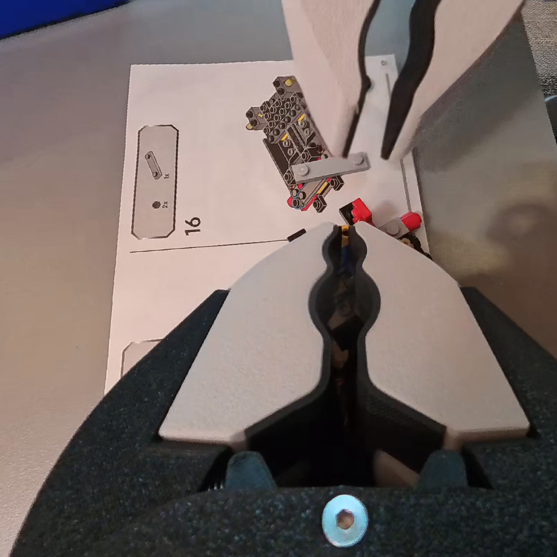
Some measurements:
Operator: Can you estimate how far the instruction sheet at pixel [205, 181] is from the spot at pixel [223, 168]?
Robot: 1.0 cm
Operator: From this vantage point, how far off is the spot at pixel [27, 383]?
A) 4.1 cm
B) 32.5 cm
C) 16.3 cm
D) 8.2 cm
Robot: C
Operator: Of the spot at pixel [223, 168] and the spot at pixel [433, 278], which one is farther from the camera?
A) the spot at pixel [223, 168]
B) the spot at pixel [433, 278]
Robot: A
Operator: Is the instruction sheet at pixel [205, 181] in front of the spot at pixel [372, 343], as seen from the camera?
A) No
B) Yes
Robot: A
